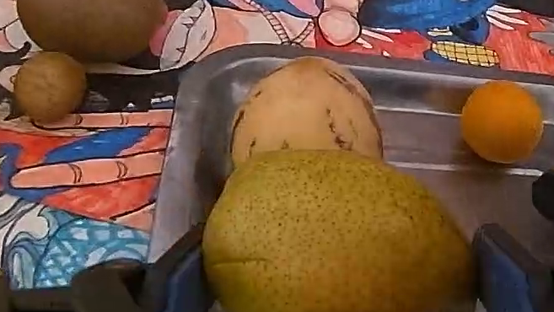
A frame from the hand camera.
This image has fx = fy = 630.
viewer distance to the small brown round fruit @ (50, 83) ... 211 mm.
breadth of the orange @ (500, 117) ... 33 mm.
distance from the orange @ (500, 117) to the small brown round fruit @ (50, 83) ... 172 mm.
